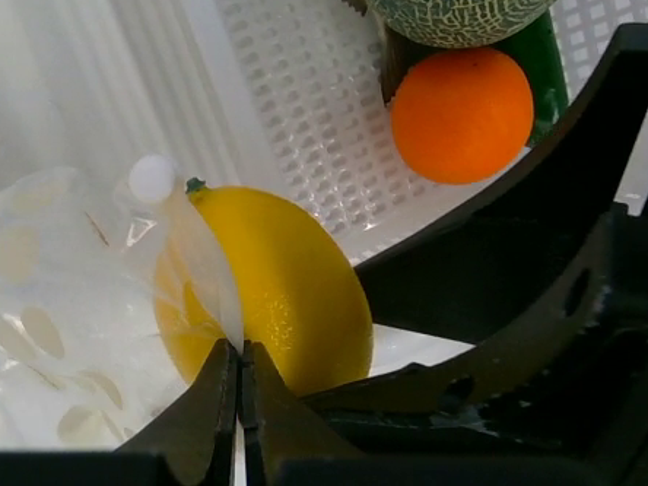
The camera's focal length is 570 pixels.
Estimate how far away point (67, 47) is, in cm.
30.3
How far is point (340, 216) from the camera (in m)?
0.360
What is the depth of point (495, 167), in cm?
31.1
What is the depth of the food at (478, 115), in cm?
29.9
